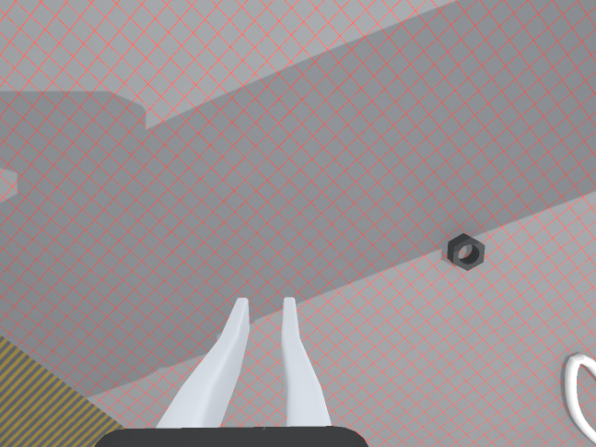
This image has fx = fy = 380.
Q1. Which lies at a shorter distance from the camera: the point at x=356, y=77 or the point at x=453, y=298?
A1. the point at x=356, y=77

Q2. Looking at this photo, what's the depth of the nut located at x=472, y=257? Report lengths in cm.
A2. roughly 20.2 cm

Q3. Report the depth value at the point at x=89, y=349. Report lengths in cm.
A3. roughly 22.1 cm

Q4. Estimate the camera's range to the point at x=372, y=134. Report lengths in cm.
A4. roughly 18.8 cm

Q5. Quick check: how far is the point at x=459, y=440 from the nut located at x=472, y=257? Report lengths in cm.
A5. roughly 12.5 cm

